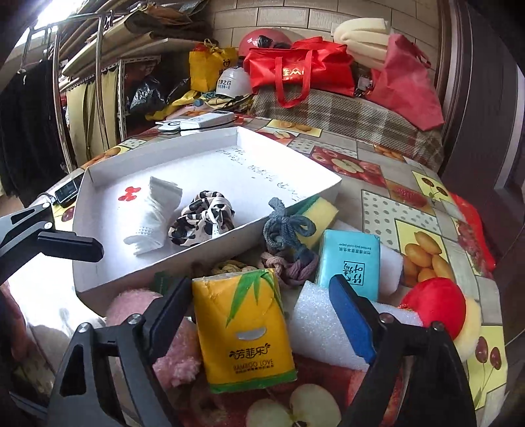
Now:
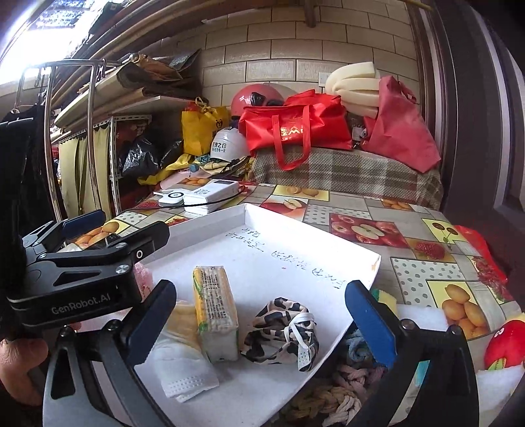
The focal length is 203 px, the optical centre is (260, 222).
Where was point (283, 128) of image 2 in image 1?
[285, 69]
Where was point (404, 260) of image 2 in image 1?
[375, 195]
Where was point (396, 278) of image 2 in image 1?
[361, 207]
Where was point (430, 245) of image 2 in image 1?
[411, 192]
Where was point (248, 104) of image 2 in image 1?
[255, 46]
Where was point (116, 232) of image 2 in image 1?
[118, 155]
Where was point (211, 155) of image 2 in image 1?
[216, 91]
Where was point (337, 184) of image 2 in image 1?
[334, 126]
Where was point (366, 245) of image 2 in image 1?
[339, 174]
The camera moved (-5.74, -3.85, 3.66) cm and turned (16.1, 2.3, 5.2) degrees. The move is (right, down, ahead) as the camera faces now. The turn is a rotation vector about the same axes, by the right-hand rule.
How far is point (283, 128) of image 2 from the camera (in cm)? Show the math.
In image 1: (285, 69)
Lens distortion: too large to triangulate
Depth ≈ 63.9 cm
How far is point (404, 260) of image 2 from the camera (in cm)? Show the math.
In image 1: (375, 195)
Lens distortion: too large to triangulate
Depth ≈ 26.5 cm
